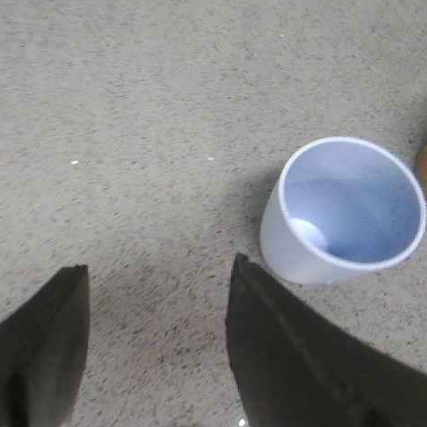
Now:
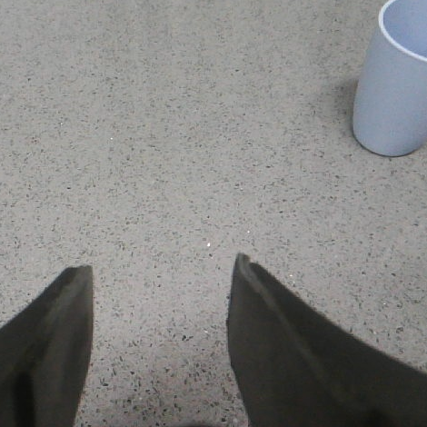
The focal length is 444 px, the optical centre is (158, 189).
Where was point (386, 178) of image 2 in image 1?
hidden
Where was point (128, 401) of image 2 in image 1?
out of view
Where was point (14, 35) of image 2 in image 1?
out of view
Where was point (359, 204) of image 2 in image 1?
hidden
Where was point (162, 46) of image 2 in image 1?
[45, 129]
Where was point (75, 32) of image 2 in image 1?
out of view
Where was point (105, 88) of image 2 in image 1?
out of view
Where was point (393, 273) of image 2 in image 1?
out of view
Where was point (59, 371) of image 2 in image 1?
on the gripper
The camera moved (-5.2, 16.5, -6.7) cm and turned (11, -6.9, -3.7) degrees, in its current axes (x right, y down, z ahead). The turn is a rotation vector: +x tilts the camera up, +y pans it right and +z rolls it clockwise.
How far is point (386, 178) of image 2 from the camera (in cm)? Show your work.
Same point in image 1: hidden, so can't triangulate
Estimated depth ≈ 35.1 cm
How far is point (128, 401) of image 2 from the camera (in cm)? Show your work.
Same point in image 1: out of view, so can't triangulate
Estimated depth ≈ 27.3 cm
